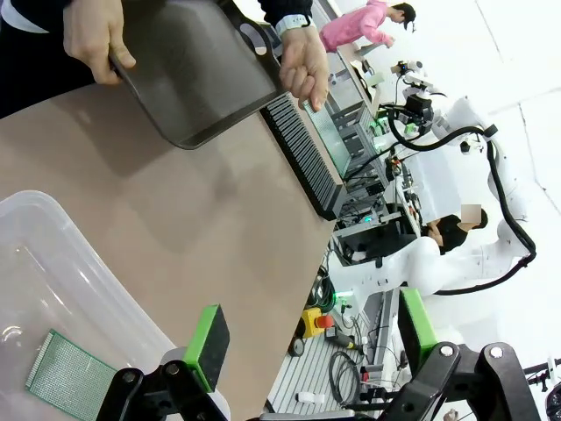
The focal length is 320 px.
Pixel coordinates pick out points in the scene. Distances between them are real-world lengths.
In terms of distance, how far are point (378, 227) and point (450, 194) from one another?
0.92m

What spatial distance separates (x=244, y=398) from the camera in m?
0.47

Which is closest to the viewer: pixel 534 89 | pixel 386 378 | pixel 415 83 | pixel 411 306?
pixel 411 306

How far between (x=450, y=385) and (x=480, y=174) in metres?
4.46

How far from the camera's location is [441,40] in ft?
10.65

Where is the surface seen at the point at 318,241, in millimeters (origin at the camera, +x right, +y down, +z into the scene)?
(104, 73, 869)

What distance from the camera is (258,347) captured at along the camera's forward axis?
0.54 meters

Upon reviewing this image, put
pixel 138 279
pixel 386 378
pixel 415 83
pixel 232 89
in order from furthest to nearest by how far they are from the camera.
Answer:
1. pixel 386 378
2. pixel 415 83
3. pixel 232 89
4. pixel 138 279

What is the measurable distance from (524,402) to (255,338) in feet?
1.73

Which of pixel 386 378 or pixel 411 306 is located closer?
pixel 411 306

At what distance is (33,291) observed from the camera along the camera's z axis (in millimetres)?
265

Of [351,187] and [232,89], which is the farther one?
[351,187]

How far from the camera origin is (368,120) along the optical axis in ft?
9.05

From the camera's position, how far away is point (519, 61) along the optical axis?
296.9cm

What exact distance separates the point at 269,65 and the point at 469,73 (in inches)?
156.92

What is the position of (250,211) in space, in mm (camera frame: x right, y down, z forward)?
(-62, -7, 646)

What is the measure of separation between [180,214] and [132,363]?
24.1 cm

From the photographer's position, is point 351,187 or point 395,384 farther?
point 351,187

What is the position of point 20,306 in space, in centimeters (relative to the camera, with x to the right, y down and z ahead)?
(-27.7, 9.7, 24.6)

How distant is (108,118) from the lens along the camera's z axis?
412 millimetres

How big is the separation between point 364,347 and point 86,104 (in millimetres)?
1243

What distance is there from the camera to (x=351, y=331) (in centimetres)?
114.0

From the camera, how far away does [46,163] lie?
31.6 centimetres
